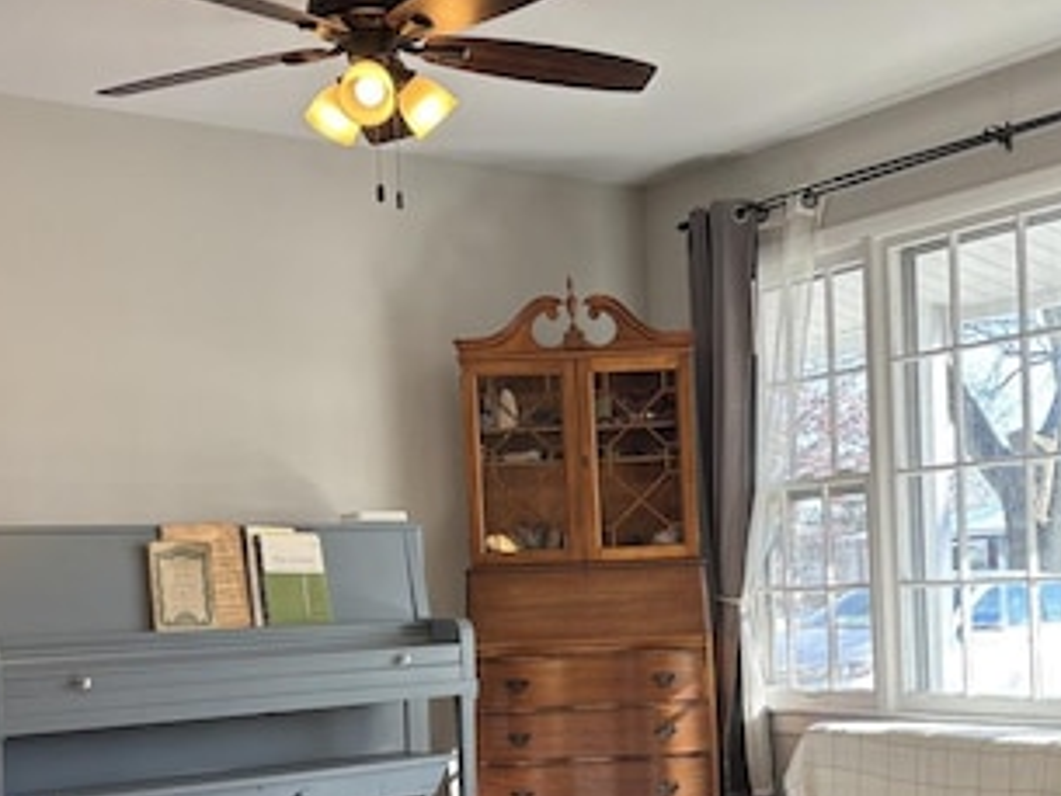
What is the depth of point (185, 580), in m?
5.25
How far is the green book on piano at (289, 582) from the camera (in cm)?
545.3
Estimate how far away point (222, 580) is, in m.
5.35
